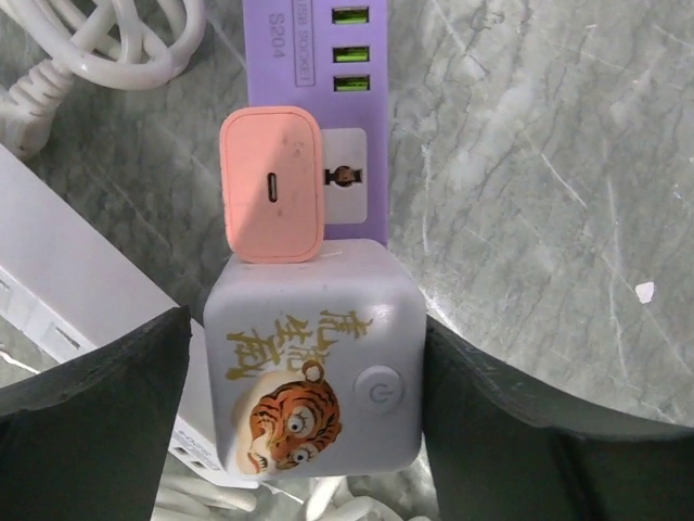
### From the camera's point of view, which is nearer: the purple strip @ (354,66) or the white tiger cube @ (316,369)?
the white tiger cube

### I'd like the distance from the camera to the pink plug @ (270,183). Round it.
around 13 cm

### Find the distance between the surface at (383,341) and the camera. Round it.
around 12 cm

### What depth does the camera see the surface at (509,293) at? Round it.
around 21 cm

### From where this photo was taken, how far away is the surface at (372,45)? Round it.
around 16 cm

